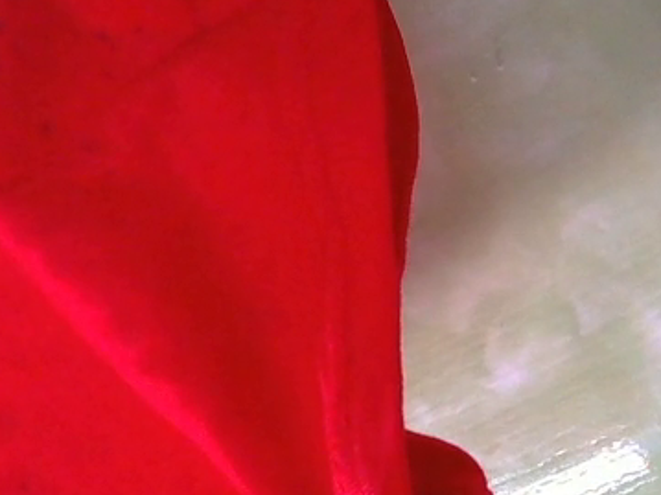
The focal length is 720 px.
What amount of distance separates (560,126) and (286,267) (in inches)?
2.71

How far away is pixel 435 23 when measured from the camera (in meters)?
0.16

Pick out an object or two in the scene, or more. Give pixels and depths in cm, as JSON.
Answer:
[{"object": "spread t-shirt", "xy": [61, 286], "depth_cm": 17.6}]

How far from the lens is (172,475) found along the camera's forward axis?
7.20 inches

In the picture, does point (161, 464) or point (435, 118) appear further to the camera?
point (161, 464)

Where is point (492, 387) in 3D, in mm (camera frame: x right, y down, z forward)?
(39, 34, 167)

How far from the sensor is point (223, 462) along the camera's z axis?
17.5 cm

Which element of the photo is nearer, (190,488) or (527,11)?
(527,11)

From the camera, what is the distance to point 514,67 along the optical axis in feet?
0.51

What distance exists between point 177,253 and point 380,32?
0.07m

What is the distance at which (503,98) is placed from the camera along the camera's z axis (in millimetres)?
158

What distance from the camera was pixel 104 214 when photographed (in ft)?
0.57

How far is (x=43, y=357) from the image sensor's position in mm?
189

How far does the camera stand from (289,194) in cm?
16.4

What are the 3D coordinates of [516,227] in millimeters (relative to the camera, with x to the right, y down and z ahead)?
(42, -5, 161)

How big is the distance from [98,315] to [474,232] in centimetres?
9.0

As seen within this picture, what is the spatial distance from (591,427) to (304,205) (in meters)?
0.09
